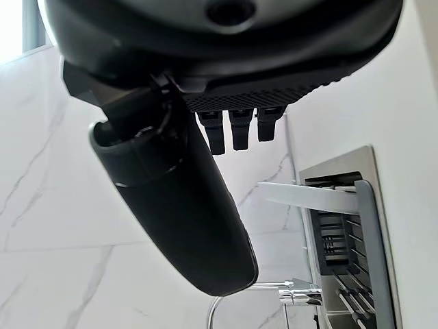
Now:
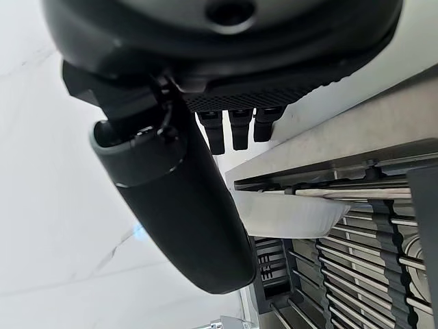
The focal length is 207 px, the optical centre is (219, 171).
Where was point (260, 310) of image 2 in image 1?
[322, 273]
